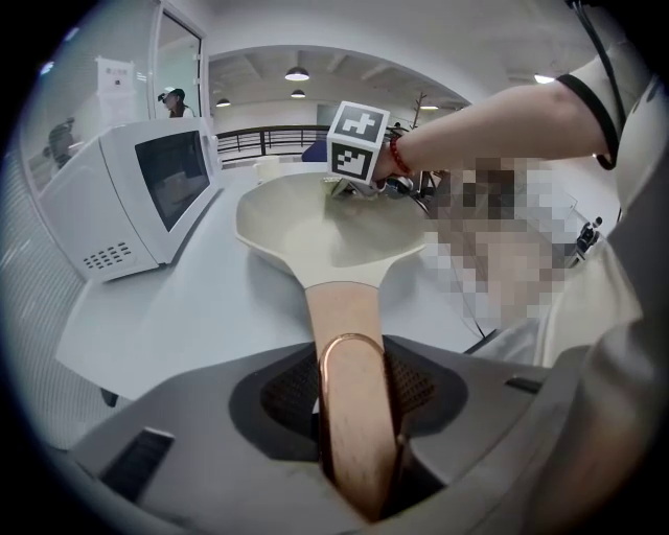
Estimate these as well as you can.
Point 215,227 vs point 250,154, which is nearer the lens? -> point 215,227
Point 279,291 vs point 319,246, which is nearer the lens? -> point 279,291
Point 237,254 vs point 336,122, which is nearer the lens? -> point 336,122
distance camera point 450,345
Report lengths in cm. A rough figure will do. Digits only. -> 17
